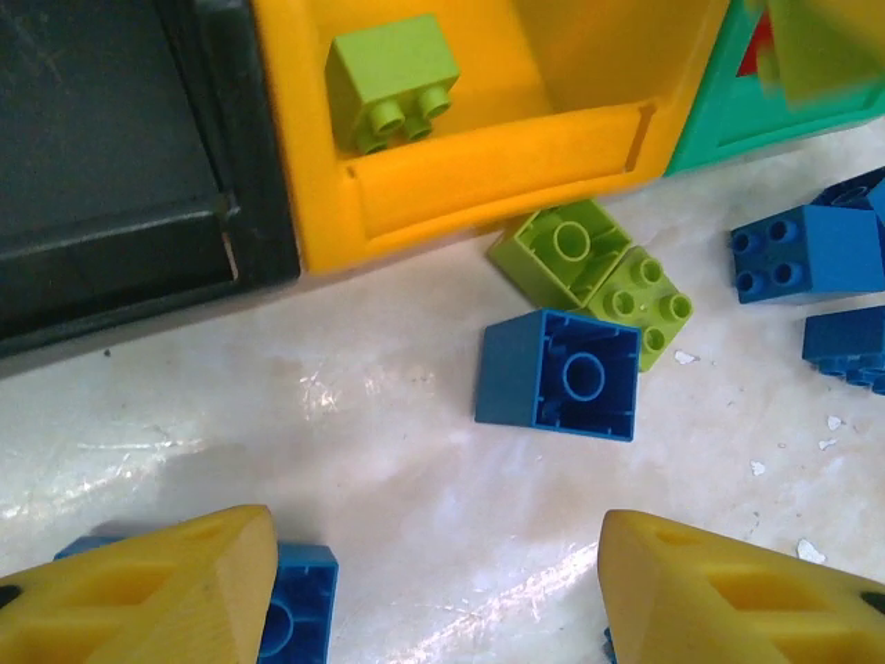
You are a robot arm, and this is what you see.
(1) Working up from the photo's lower edge, would the blue brick at (x=557, y=372) be met sooner than the lime green lego at (x=567, y=248)?
Solution: yes
(2) In a NumPy image array indexed as img[row, col] with row 0 at the top, is the row index of the lime green lego at (x=567, y=248) smaller than that of the blue brick at (x=557, y=372)?
Solution: yes
(3) As seen from the camera, a string stretched from the lime green lego at (x=567, y=248) to the gripper would run in which direction, left or right?
Solution: left
